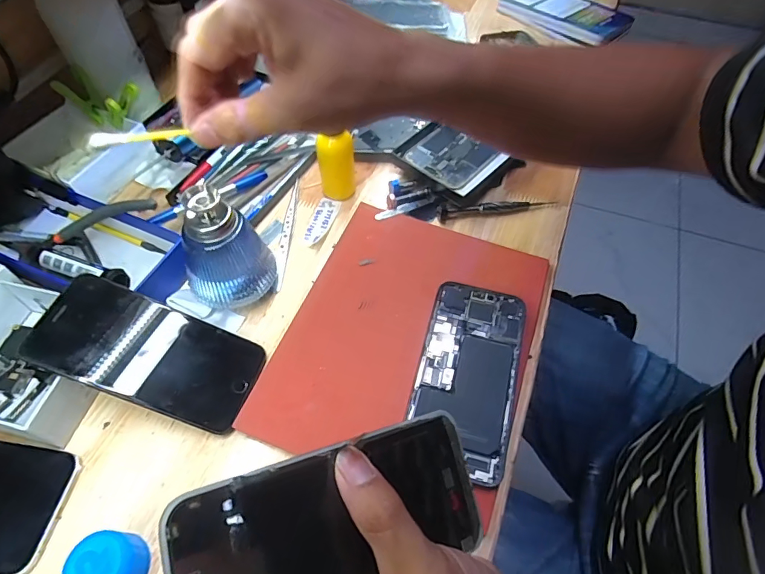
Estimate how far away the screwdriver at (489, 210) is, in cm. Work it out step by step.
Edges: (437, 209), (554, 203)
Physical span across the line of sight: about 12.4 cm
Span in the image = sqrt((554 - 437)^2 + (209 - 203)^2) = 117 px
Focal length: about 450 px
Distance = focal length * physical span / span in the image = 450 * 12.4 / 117 = 47.7 cm
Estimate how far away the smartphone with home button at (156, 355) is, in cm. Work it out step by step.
Edges: (45, 312), (250, 391)
Physical span across the line of sight: about 16.6 cm
Span in the image = sqrt((250 - 45)^2 + (391 - 312)^2) = 220 px
Distance = focal length * physical span / span in the image = 450 * 16.6 / 220 = 34.0 cm
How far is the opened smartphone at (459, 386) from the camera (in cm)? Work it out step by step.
Edges: (508, 294), (475, 484)
Physical span across the line of sight: about 15.2 cm
Span in the image = sqrt((508 - 475)^2 + (484 - 294)^2) = 193 px
Distance = focal length * physical span / span in the image = 450 * 15.2 / 193 = 35.4 cm
